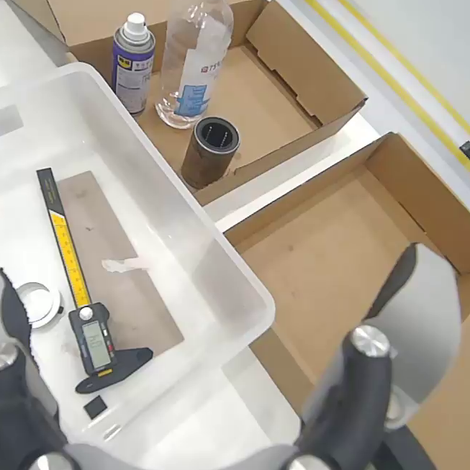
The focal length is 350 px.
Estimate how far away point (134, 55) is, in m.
0.354
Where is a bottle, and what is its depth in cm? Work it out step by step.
Pixel: (199, 35)
Endpoints: (166, 35), (228, 45)
Span in the image = √((228 - 166)² + (45 - 35)²) = 63 px
Real span ≈ 6.4 cm
Depth = focal length × real span / span in the image = 350 × 6.4 / 63 = 35.6 cm
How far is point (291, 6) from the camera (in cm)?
209.8
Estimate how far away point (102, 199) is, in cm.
37.8
